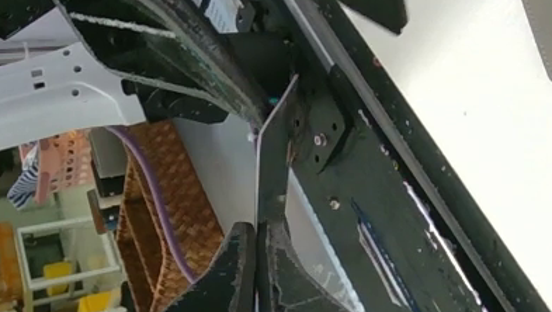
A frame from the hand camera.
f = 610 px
[INFO] depth of the spot at pixel x=79, y=232: 4618 millimeters
[INFO] depth of the spot at pixel x=56, y=249: 4537 millimeters
[INFO] depth diff the spot at pixel x=287, y=83 - the spot at pixel x=267, y=269: 404 millimeters
[INFO] the spot at pixel x=349, y=290 z-depth: 506 millimeters
[INFO] the spot at pixel x=79, y=232 distance from the spot at pixel x=287, y=83: 4426 millimeters
[INFO] deeper of the spot at pixel x=66, y=33 and the spot at pixel x=530, y=103: The spot at pixel x=66, y=33
